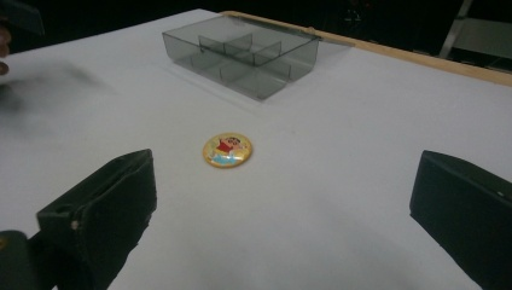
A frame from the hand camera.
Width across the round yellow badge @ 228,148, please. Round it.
4 cm.

